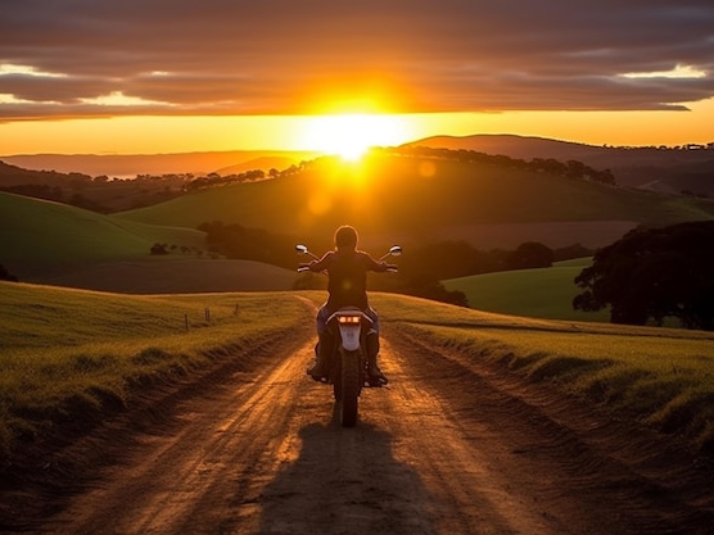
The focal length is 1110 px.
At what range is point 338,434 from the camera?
14686 millimetres

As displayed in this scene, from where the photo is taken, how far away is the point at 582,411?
16.4 m

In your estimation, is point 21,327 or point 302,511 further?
point 21,327

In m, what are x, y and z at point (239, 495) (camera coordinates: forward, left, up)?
(10.74, 1.13, -2.21)

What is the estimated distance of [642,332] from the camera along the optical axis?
4873 centimetres

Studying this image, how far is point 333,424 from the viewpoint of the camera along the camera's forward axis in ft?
51.3

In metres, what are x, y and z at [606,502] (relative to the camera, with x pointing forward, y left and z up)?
(10.72, -2.40, -2.26)

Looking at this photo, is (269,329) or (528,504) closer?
(528,504)

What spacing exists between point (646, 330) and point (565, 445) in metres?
38.6

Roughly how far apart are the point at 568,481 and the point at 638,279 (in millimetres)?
60937

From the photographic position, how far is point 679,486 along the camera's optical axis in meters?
11.1

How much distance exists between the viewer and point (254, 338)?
34.3 metres

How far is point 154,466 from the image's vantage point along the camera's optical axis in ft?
40.8

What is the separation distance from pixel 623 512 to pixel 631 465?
2.15m

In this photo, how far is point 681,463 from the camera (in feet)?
39.6

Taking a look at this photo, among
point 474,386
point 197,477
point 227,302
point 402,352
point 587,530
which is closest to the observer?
point 587,530

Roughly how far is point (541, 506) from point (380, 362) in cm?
1622

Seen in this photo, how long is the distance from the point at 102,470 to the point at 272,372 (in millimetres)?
11774

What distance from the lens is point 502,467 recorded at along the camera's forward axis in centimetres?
1241

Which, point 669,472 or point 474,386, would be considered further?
point 474,386

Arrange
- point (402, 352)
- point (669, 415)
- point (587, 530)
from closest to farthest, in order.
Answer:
point (587, 530) < point (669, 415) < point (402, 352)

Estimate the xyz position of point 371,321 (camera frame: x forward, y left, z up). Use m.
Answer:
(16.50, -0.22, -0.80)

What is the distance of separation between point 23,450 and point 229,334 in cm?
2195
